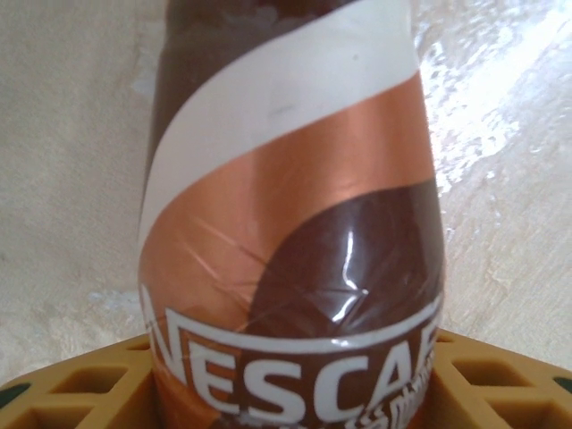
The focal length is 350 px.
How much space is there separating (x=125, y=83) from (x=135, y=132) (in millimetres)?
12

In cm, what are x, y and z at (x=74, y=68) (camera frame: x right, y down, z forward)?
(-4.7, -3.3, 7.9)

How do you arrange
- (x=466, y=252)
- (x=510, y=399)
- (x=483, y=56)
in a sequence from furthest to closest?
(x=466, y=252) > (x=483, y=56) > (x=510, y=399)

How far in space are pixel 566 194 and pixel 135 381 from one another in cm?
11.5

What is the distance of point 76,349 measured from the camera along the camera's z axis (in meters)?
0.123

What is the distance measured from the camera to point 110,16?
7.4 cm

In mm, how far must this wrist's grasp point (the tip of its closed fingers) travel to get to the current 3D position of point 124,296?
55

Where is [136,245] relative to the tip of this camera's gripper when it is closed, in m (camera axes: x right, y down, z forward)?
(-0.044, -0.025, 0.008)

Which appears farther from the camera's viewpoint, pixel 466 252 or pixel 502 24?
pixel 466 252

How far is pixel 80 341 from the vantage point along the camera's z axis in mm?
121

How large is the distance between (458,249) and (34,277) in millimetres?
130

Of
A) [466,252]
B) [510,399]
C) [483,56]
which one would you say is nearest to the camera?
[510,399]

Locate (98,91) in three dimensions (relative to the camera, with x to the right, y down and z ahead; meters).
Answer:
(-0.043, -0.028, 0.081)

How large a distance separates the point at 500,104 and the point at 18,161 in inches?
4.79

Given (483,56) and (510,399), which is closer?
(510,399)

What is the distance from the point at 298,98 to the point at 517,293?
0.347 feet

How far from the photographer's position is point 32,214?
97mm

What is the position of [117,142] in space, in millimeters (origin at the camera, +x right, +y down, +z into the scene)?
(-41, -17, 87)

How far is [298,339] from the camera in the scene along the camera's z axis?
1.90 inches

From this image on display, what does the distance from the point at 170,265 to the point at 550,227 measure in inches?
4.14

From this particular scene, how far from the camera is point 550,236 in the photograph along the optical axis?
0.100m

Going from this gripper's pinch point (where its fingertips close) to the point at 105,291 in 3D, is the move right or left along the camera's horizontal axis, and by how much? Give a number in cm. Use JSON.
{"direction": "left", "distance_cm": 5.7}

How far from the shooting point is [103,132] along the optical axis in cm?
8.6

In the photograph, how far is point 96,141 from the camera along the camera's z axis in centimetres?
8.7

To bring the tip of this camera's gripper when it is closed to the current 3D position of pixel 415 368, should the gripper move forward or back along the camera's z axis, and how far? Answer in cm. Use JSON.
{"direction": "back", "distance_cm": 3.7}

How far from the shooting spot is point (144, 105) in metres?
0.083
